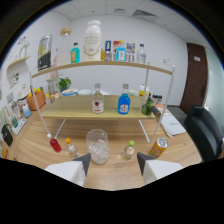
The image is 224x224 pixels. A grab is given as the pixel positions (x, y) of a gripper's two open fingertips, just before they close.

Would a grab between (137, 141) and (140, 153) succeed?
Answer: No

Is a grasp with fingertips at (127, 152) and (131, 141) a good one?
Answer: No

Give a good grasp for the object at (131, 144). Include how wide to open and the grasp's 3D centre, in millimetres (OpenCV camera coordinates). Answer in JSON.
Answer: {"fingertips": [[121, 146], [138, 150]], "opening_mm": 59, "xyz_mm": [61, 124, 279]}

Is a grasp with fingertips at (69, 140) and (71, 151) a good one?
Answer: No

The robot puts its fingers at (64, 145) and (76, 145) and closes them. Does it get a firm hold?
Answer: Yes

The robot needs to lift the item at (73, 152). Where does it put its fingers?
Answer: [[63, 146], [77, 145]]

